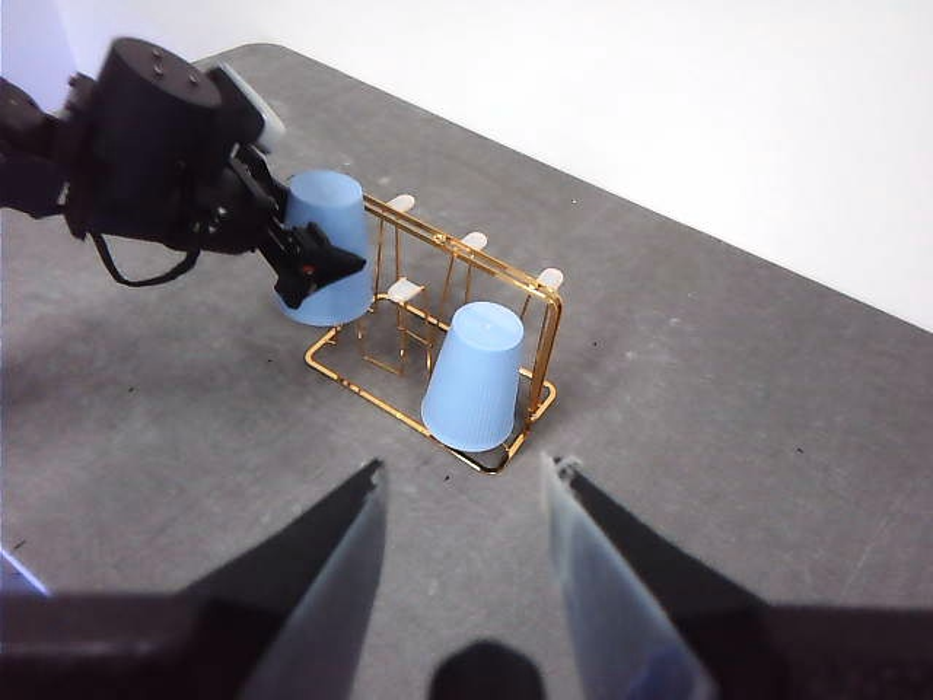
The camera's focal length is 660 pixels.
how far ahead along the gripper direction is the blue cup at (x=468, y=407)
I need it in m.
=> 0.350
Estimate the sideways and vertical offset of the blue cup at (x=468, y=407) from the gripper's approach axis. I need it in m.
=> 0.006 left; 0.159 down
